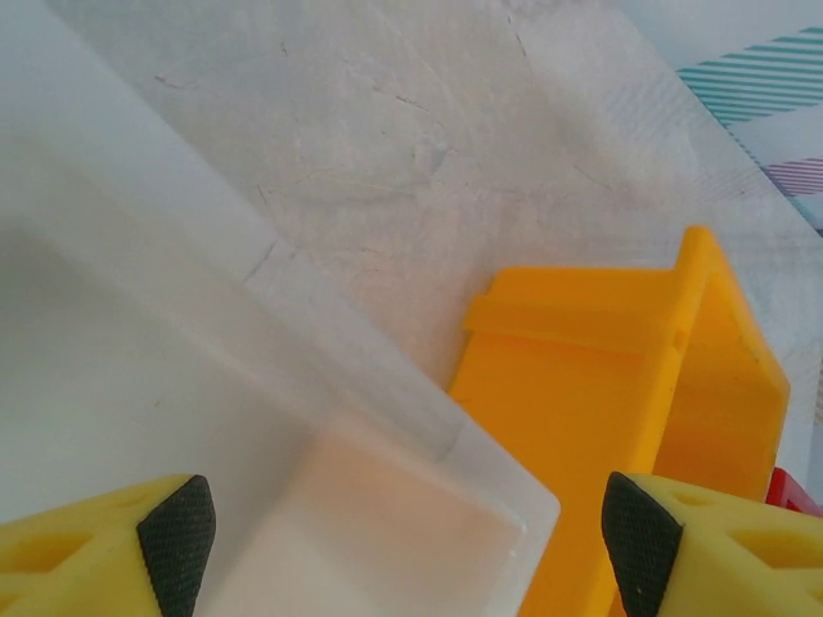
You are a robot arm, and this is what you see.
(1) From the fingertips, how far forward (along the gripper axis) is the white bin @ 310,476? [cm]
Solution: 4.4 cm.
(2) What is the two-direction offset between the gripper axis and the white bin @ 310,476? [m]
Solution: Left 0.028 m, down 0.037 m.
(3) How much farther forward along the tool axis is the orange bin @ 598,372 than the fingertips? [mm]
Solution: 52 mm.
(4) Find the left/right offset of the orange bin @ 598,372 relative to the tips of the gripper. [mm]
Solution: Right 54 mm.
